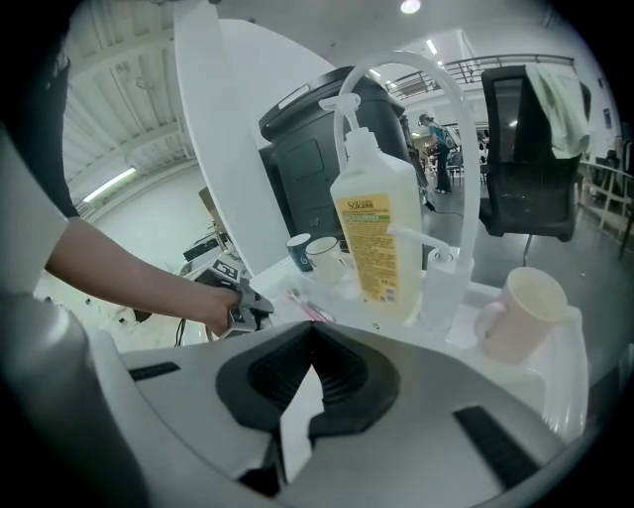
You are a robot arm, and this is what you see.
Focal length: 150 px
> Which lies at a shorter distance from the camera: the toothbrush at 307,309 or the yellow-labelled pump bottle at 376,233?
the yellow-labelled pump bottle
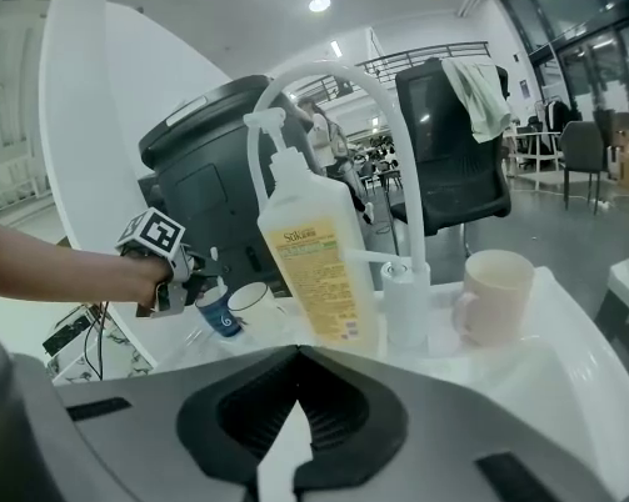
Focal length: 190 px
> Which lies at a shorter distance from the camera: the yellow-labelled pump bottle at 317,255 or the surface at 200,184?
the yellow-labelled pump bottle at 317,255
